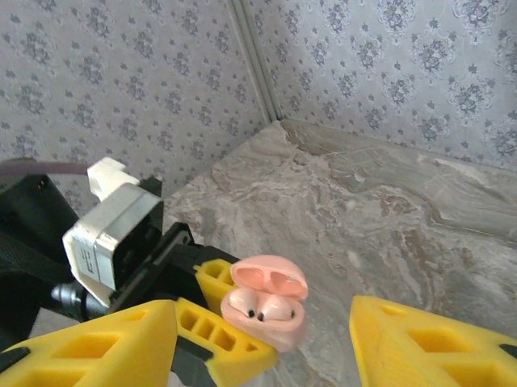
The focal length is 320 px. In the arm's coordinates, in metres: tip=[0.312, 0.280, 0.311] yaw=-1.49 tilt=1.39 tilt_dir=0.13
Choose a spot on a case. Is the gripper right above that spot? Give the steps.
Case: pixel (274, 319)
Where the gripper would land: below the image
Offset right in the image: about -0.014 m
Offset up in the image: about 0.040 m
Image right, in the arm's axes = (cos(yaw), sin(yaw)) = (cos(-1.49), sin(-1.49)) = (0.081, -0.997)
Image up, in the arm's axes = (-sin(yaw), cos(yaw)) = (0.997, 0.081)
Move = offset right * image right + offset up * image up = -0.014 * (0.081, -0.997) + 0.040 * (0.997, 0.081) = (0.039, 0.017) m
New position = tip + move = (0.312, 0.280) + (0.039, 0.017) = (0.351, 0.297) m
Length of the move = sqrt(0.039^2 + 0.017^2) = 0.043 m
Lined up (within 0.02 m)? 0.043 >= 0.02, so no
